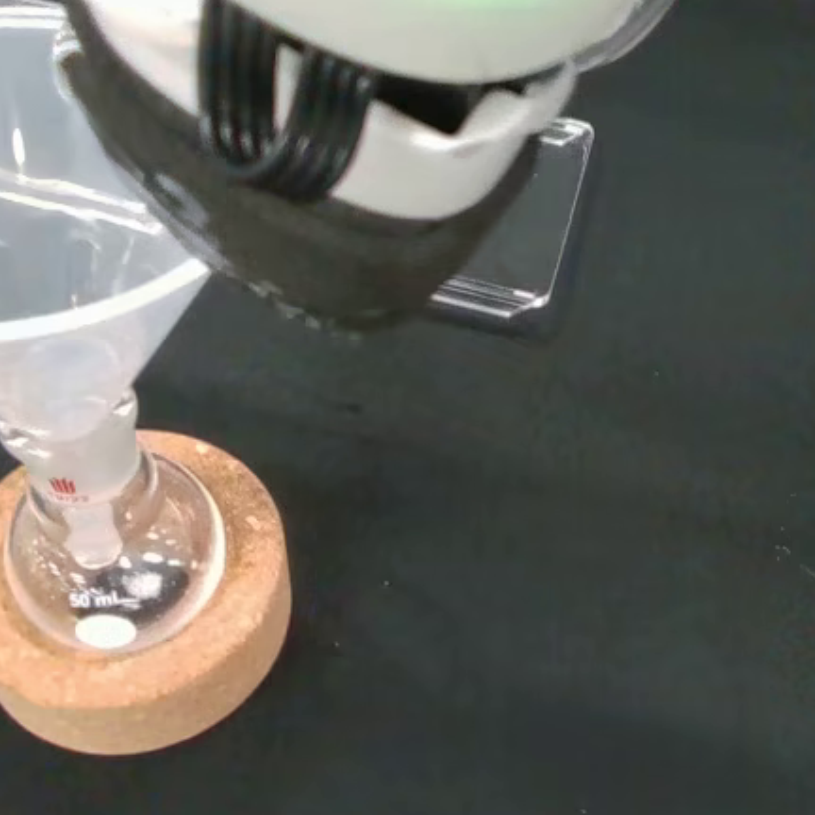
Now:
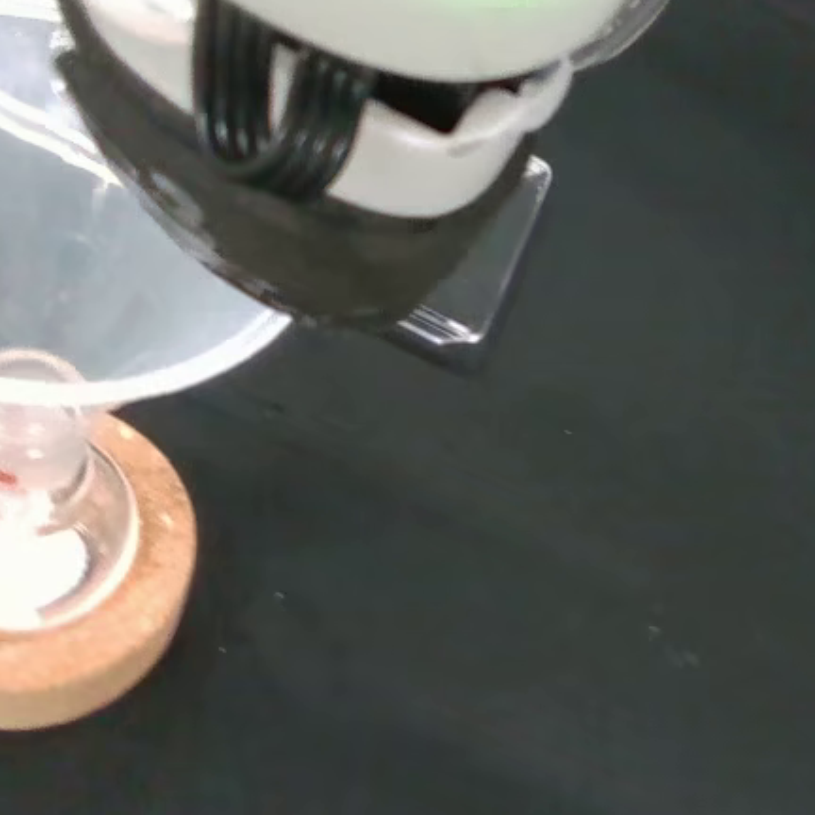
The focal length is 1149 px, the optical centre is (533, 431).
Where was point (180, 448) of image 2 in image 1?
[261, 458]
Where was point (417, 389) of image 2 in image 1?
[492, 364]
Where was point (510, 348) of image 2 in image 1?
[583, 307]
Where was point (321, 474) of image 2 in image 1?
[408, 462]
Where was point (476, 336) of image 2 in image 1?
[541, 300]
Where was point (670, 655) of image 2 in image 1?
[807, 578]
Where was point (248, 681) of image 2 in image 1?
[365, 672]
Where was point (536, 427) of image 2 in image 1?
[621, 377]
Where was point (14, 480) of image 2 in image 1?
[71, 486]
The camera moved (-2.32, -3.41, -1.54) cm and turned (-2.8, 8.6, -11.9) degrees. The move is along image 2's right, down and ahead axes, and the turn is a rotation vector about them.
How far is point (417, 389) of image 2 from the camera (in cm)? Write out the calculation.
In image 1: (492, 364)
Lens distortion: small
With the camera's turn undone = (492, 364) rotated by (2.8, -8.6, 11.9) degrees = (339, 281)
Disparity in y = 281 − 389 = -108 px
Pixels from centre = 281 − 431 = -150 px
Depth = (focal length × move down − pixels from centre × move ahead) / disparity = (1149 × (-3.41) − (-150) × (-1.54)) / (-108) = (-3918.09 − 231) / (-108) = -4149.09 / (-108) = 38.4 cm
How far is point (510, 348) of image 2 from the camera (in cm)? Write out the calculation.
In image 1: (583, 307)
Lens distortion: small
With the camera's turn undone = (583, 307) rotated by (2.8, -8.6, 11.9) degrees = (442, 245)
Disparity in y = 245 − 348 = -103 px
Pixels from centre = 245 − 431 = -186 px
Depth = (focal length × move down − pixels from centre × move ahead) / disparity = (1149 × (-3.41) − (-186) × (-1.54)) / (-103) = (-3918.09 − 286.44) / (-103) = -4204.53 / (-103) = 40.8 cm
